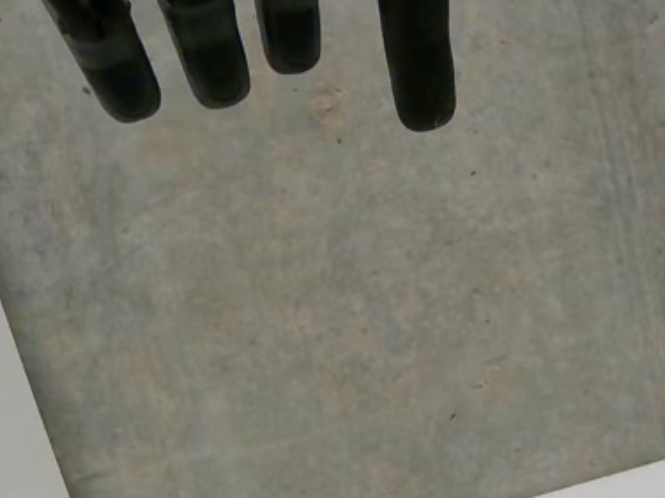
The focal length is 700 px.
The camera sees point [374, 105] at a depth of 62.3 centimeters.
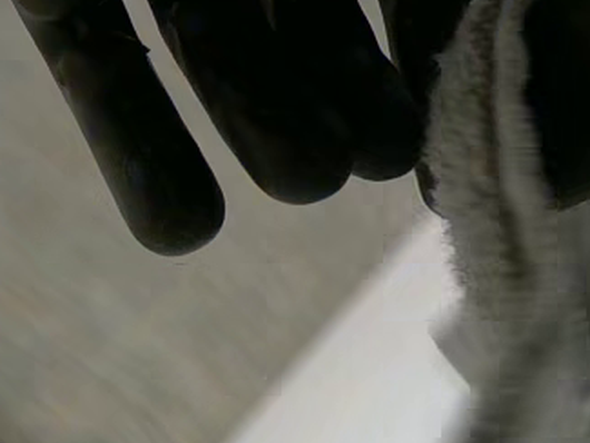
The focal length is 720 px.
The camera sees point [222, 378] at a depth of 66.1 centimeters.
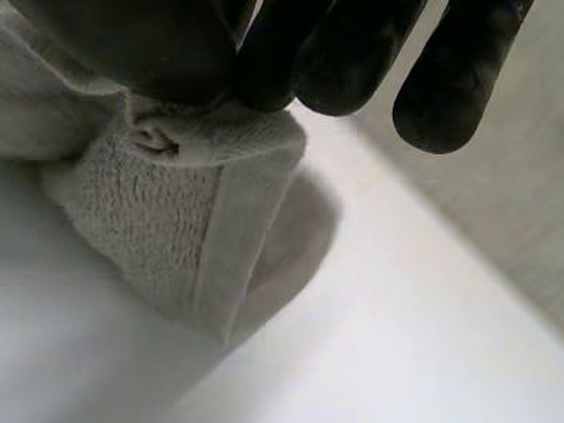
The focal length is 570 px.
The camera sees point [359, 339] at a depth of 43.5 centimeters.
